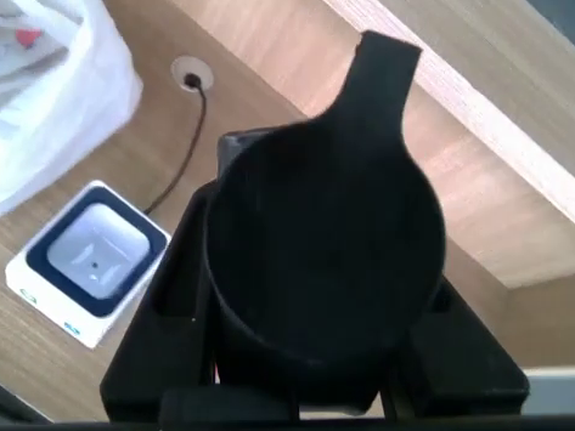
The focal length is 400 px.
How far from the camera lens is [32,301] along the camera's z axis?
326 millimetres

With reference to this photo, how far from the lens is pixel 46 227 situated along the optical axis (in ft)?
1.08

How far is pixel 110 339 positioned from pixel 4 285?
0.339 ft

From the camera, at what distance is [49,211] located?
14.14 inches

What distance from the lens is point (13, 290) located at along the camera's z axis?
12.78 inches

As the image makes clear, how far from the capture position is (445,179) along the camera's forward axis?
0.50 m

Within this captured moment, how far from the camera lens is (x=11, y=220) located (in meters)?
0.34

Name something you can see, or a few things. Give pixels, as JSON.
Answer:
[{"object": "counter", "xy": [18, 325]}, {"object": "black handheld barcode scanner", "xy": [322, 240]}]

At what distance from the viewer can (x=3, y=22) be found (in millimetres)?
390

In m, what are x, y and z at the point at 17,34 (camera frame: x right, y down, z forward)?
(-0.292, -0.197, 0.398)

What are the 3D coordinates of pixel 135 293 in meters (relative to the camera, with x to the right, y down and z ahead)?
(-0.139, 0.071, 0.349)

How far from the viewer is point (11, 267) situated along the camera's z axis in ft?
1.03
